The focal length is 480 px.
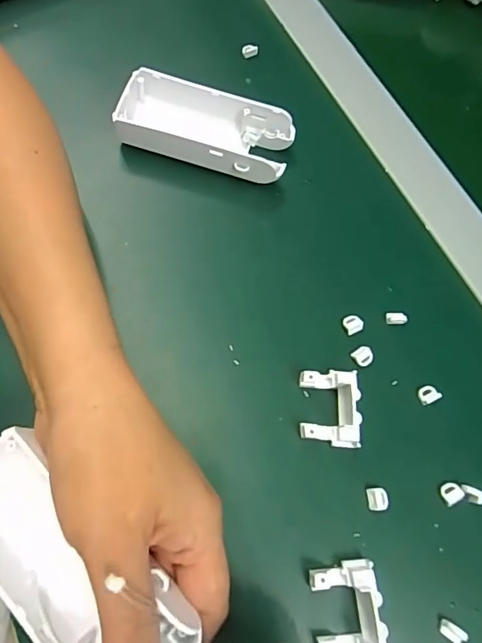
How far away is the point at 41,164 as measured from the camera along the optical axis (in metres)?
0.207

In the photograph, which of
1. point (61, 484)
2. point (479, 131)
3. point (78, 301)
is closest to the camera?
point (61, 484)

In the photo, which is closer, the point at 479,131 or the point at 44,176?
the point at 44,176

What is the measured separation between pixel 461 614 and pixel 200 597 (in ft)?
0.451

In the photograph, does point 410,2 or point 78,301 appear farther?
point 410,2

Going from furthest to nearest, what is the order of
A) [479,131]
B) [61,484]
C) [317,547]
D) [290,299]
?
[479,131] → [290,299] → [317,547] → [61,484]

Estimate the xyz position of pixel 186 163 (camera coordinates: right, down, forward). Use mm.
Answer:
(-36, -102, 297)

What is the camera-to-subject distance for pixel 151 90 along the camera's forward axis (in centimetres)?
29.7

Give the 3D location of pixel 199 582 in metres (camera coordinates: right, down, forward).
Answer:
(-0.017, 0.097, 0.189)

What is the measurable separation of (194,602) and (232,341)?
0.409 feet

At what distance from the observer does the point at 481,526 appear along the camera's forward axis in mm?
263

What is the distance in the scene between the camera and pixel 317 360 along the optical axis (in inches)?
10.86

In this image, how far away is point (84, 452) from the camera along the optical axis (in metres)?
0.167

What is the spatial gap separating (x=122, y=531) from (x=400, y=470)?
158 mm

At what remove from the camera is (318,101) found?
33.0cm

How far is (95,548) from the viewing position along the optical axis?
0.526ft

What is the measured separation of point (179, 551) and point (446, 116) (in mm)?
517

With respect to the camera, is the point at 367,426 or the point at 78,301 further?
the point at 367,426

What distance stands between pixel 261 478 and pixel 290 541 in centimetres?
3.1

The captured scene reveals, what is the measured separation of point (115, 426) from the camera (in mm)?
172

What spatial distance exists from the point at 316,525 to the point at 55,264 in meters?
0.180

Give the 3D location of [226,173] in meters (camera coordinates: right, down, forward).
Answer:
(-0.010, -0.095, 0.298)

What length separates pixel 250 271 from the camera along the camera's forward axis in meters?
0.284
